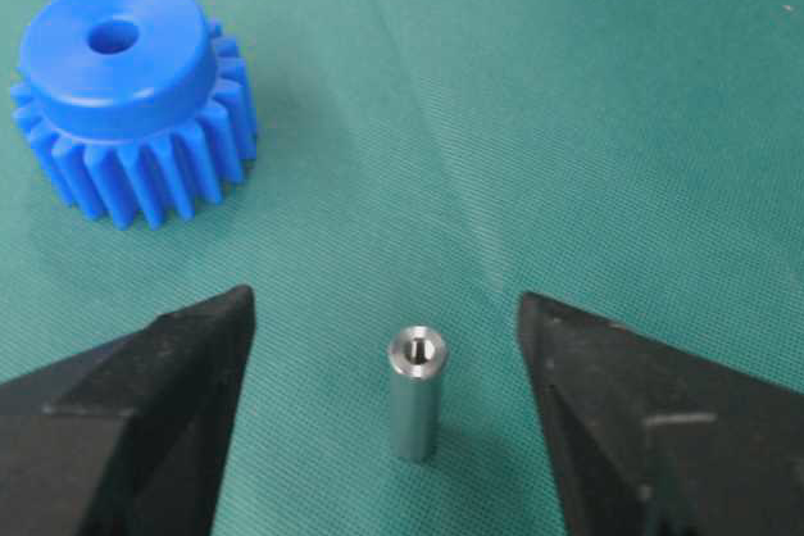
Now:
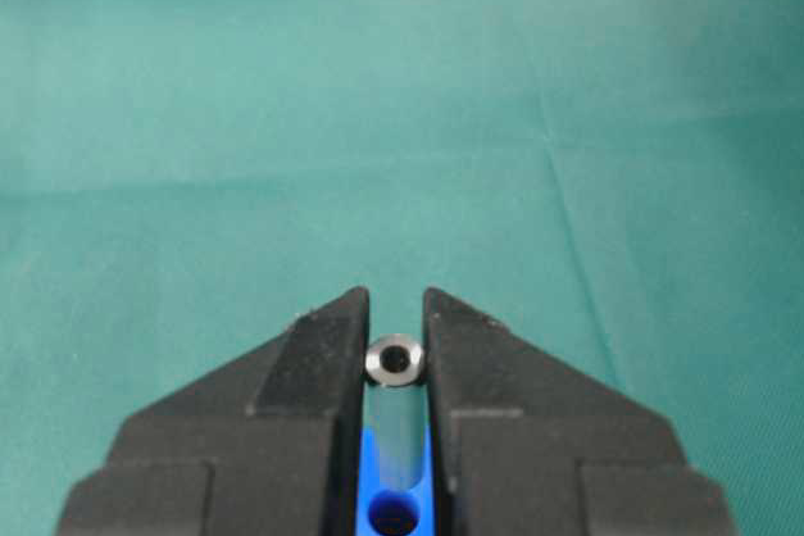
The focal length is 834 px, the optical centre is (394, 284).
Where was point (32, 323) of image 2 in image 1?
out of view
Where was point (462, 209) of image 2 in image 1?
out of view
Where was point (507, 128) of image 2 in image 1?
out of view
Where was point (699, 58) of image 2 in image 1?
out of view
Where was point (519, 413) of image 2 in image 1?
on the gripper
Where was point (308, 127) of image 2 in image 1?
out of view
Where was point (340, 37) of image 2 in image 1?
out of view
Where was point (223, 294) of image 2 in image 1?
out of view
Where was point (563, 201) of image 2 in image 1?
out of view
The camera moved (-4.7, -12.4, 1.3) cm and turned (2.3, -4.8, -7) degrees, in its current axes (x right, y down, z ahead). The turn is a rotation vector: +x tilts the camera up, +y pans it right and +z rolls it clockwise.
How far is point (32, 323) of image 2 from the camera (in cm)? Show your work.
Match in image 1: out of view, so can't triangulate
Estimated depth: about 29.9 cm
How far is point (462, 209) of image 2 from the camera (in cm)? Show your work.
Match in image 1: out of view, so can't triangulate
Estimated depth: about 32.7 cm
